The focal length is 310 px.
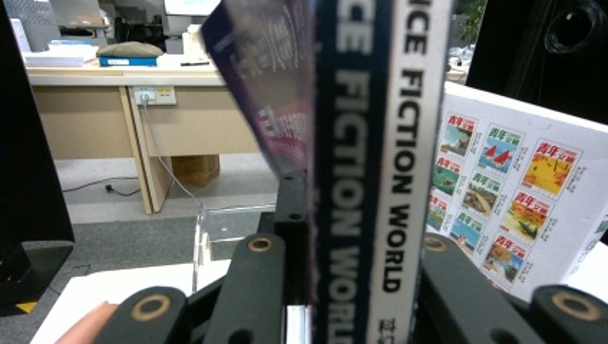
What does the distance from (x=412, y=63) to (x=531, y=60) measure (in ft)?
4.881

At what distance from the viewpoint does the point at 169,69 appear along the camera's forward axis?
141.0cm

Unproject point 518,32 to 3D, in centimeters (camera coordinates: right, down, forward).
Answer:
(83.2, -54.4, 119.7)

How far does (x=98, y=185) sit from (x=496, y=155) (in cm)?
219.3

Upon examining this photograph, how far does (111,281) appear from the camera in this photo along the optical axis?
400 mm

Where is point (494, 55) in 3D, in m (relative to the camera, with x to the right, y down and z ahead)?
(0.763, -0.471, 1.239)

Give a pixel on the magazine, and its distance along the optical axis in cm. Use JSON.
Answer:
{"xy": [373, 178], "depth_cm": 4.8}

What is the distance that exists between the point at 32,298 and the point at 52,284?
82mm

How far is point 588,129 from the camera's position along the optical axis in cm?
17.6

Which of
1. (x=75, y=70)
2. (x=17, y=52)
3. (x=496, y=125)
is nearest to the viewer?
(x=496, y=125)

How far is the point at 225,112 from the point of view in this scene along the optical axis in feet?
4.925

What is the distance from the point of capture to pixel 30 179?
108.0 cm

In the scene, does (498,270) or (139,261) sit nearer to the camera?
(498,270)

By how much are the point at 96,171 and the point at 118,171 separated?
13.9cm

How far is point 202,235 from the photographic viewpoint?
0.932 ft

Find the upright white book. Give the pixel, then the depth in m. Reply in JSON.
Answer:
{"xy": [516, 208], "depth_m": 0.216}

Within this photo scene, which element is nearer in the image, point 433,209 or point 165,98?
point 433,209

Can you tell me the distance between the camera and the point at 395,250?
5.2cm

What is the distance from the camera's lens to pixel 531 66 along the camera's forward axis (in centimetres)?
119.1
